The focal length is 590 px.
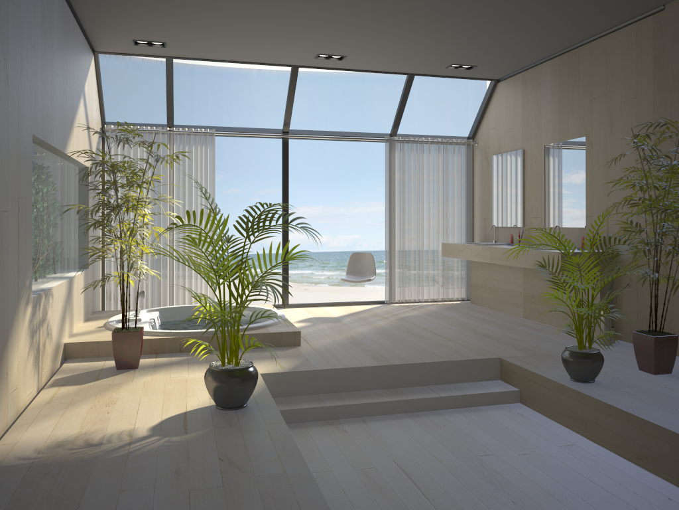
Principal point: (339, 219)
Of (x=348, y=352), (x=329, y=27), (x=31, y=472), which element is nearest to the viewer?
(x=31, y=472)

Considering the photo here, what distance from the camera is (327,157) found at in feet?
57.6

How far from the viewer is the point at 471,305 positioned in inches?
286

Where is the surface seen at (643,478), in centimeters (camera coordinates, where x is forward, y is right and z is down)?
(298, 154, 131)

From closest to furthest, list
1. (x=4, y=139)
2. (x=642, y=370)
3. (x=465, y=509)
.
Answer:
1. (x=465, y=509)
2. (x=4, y=139)
3. (x=642, y=370)

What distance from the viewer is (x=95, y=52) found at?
19.4 ft

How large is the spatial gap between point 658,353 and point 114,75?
15.1m

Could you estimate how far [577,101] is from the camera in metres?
5.69

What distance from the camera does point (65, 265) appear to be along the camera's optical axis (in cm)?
472

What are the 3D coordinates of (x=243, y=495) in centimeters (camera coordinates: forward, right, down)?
(223, -36, 104)

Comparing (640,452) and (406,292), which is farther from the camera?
(406,292)

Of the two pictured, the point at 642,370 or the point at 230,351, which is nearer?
the point at 230,351

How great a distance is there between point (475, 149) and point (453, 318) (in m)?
2.46

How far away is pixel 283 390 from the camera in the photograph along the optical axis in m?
4.05

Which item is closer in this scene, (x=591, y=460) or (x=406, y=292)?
(x=591, y=460)

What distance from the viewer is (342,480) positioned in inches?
116

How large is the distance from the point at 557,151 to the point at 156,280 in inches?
180

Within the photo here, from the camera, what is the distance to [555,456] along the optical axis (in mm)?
3257

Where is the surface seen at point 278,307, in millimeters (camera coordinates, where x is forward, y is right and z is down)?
(7047, -736, 1056)

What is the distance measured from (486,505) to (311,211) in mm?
14973

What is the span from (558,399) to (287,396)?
180 centimetres

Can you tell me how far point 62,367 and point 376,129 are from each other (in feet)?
46.9

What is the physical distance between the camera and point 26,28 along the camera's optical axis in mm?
3356
